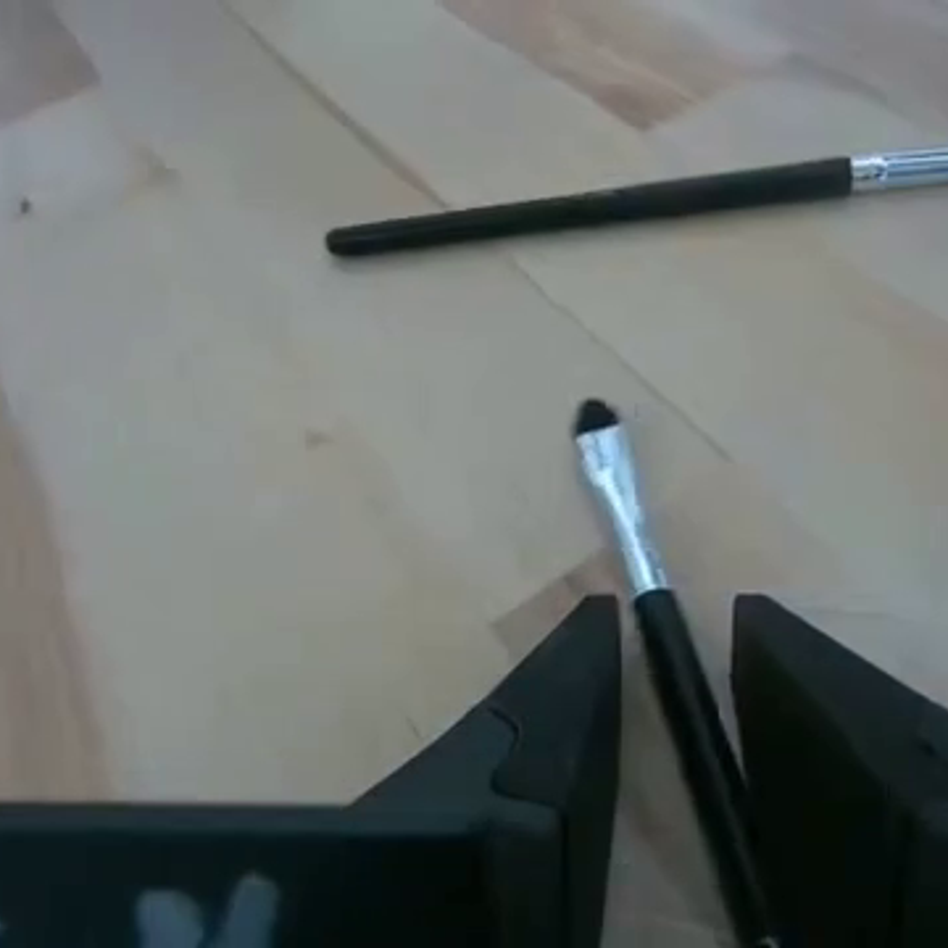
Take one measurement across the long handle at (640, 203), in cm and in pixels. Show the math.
Actual span ≈ 10.2 cm
Edge pixels: (327, 246), (852, 175)
Span in the image = √((852 − 327)² + (246 − 175)²) = 530 px
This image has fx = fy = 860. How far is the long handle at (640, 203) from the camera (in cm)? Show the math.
Distance from the camera = focal length × actual span / span in the image = 860 × 10.2 / 530 = 16.6 cm
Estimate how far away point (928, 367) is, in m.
0.133
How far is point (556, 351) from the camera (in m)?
0.148
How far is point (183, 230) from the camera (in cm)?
18.8
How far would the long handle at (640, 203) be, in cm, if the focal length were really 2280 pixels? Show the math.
Distance from the camera = focal length × actual span / span in the image = 2280 × 10.2 / 530 = 43.9 cm
